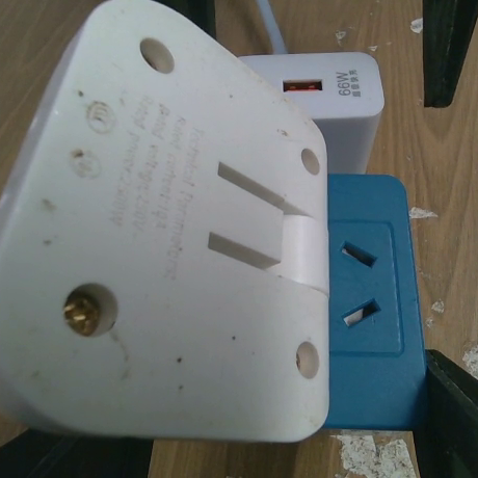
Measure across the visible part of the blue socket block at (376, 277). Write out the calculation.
Real size ≈ 5.6 cm
Endpoints: (375, 429), (378, 176)
Size in pixels = √((378 - 375)² + (429 - 176)²) = 253 px
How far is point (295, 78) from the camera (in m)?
0.130
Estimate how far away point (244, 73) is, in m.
0.076
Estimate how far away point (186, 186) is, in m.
0.061
